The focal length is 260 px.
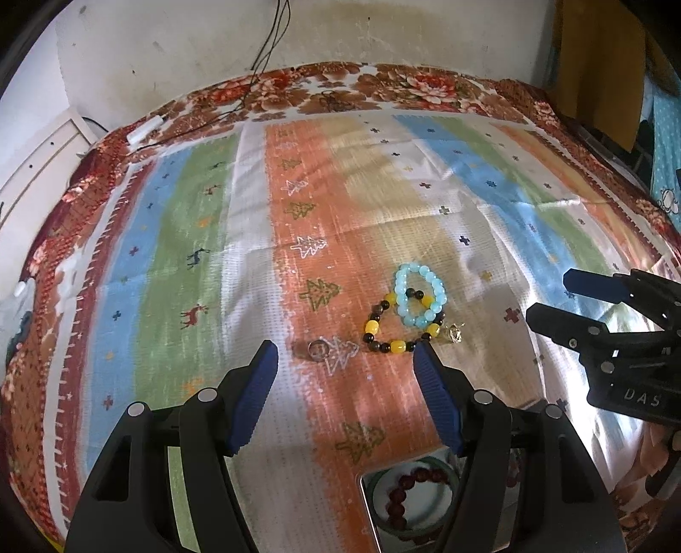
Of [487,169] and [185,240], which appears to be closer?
[185,240]

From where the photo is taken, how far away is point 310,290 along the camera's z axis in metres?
0.272

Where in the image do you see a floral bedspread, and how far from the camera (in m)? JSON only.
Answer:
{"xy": [383, 85], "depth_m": 0.674}

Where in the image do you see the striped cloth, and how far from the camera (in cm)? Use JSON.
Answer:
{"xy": [213, 238], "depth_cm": 31.6}

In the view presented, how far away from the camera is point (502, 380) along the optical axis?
0.207 meters

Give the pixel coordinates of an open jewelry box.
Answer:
[408, 505]

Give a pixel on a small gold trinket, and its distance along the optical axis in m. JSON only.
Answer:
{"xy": [453, 332], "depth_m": 0.239}

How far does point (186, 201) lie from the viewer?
0.370 metres

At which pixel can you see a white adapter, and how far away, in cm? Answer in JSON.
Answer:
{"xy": [144, 128], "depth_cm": 57.6}

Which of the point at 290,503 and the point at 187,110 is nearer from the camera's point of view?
the point at 290,503

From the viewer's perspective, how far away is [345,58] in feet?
2.254

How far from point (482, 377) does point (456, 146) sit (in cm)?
48.2

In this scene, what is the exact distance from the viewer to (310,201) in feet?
1.172

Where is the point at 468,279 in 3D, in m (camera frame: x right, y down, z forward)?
(0.142, -0.002, 0.276)

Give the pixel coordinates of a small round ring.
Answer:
(318,349)

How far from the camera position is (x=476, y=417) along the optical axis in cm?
6.5

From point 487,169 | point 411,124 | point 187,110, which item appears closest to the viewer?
point 487,169

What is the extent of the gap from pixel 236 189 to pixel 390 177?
0.818ft

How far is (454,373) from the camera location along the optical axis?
0.088m

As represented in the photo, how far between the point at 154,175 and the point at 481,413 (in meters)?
0.664

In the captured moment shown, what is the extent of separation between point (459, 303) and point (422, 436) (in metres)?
0.143

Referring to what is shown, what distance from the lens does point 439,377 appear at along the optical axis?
86mm

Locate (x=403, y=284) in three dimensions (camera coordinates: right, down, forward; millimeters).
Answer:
(60, 3, 265)
